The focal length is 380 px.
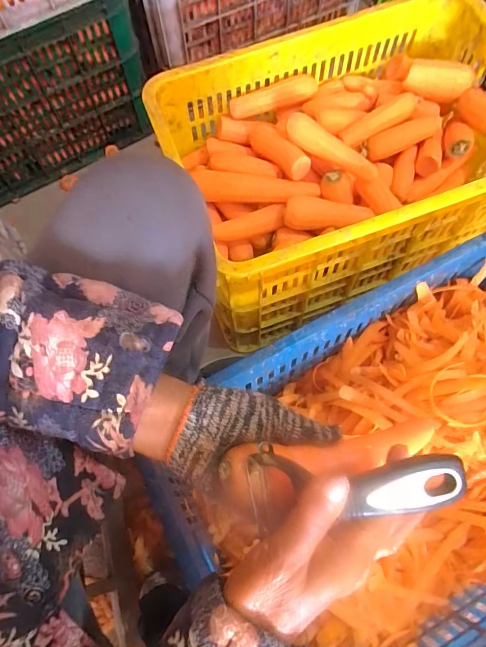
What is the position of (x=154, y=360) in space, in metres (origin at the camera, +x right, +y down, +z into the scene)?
(-0.061, 0.029, 0.261)

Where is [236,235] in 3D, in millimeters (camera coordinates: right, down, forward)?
(-10, -123, 589)

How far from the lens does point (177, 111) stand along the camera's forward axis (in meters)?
0.639

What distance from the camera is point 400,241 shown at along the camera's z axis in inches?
22.43

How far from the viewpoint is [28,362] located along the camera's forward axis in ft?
0.858

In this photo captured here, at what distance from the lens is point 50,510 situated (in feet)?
0.981

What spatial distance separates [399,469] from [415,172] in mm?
569

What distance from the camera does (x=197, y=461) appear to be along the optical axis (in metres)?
0.246

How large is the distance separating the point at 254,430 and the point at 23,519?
204mm

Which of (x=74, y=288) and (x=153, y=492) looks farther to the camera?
(x=153, y=492)

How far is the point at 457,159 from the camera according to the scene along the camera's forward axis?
63.1cm

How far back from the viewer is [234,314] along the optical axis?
1.914 ft

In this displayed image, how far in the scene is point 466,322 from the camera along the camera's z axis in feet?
1.549

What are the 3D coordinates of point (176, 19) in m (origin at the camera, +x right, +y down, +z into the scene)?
(-0.129, -0.576, 0.833)

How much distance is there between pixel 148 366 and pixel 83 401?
0.052 m

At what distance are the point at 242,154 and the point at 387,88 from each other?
10.15 inches

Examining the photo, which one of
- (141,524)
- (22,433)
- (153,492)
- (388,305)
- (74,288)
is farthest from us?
(141,524)

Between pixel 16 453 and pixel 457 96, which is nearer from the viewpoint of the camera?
pixel 16 453

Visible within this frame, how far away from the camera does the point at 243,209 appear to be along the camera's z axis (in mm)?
625

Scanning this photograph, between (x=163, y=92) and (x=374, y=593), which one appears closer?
(x=374, y=593)

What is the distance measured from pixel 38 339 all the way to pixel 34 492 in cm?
13.7

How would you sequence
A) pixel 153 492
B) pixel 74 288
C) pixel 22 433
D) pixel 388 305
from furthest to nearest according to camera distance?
pixel 388 305 > pixel 153 492 > pixel 22 433 > pixel 74 288

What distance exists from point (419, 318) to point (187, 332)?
298mm
